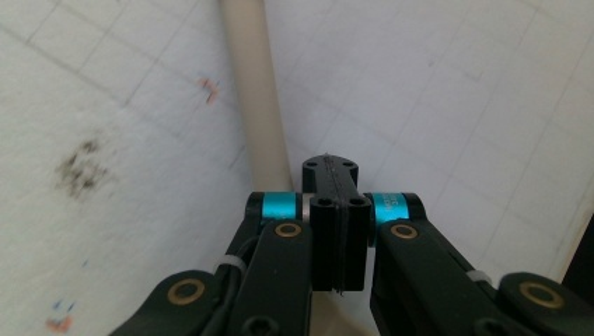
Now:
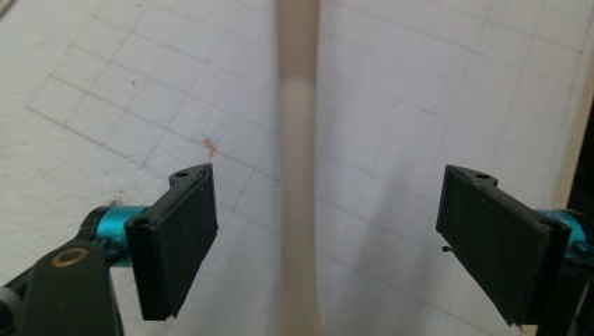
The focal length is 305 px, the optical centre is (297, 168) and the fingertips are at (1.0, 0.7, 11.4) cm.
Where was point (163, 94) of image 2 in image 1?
[154, 18]
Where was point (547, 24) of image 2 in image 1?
out of view
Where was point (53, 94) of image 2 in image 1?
[14, 1]
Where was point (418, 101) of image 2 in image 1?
[461, 62]
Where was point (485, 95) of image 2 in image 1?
[541, 65]
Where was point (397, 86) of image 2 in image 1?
[439, 40]
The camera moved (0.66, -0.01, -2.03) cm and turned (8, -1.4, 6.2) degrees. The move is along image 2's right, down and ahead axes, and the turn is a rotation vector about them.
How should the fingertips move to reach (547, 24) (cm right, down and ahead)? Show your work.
In image 1: out of view, so can't triangulate
Depth by eye: about 15.2 cm
Right of the camera = (x - centre x) * depth / focal length = (547 - 297) * 15.2 / 305 = 12.5 cm
Down from the camera = (y - centre y) * depth / focal length = (24 - 168) * 15.2 / 305 = -7.2 cm
From the fingertips = (right, down, depth) - fingertips = (12.5, -7.2, 15.2) - (1.0, 0.7, 11.4) = (11.5, -7.9, 3.8) cm
Between the fingers? no
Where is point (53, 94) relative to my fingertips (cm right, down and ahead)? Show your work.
In image 1: (14, 1)
Lens distortion: small
With the camera's turn undone = (14, 1) rotated by (-8, 1.4, -6.2) degrees = (30, 83)
Parallax in x = 30 - 53 = -23 px
Pixels from centre = 30 - 297 = -267 px
Depth = (focal length * move right - pixels from centre * move ahead) / parallax = (305 * 0.66 - (-267) * (-2.03)) / (-23) = (201.3 - 542.01) / (-23) = -340.71 / (-23) = 14.8 cm
Right of the camera = (x - centre x) * depth / focal length = (53 - 297) * 14.8 / 305 = -11.8 cm
Down from the camera = (y - centre y) * depth / focal length = (94 - 168) * 14.8 / 305 = -3.6 cm
From the fingertips = (right, down, depth) - fingertips = (-11.8, -3.6, 14.8) - (1.0, 0.7, 11.4) = (-12.8, -4.3, 3.4) cm
Between the fingers? no
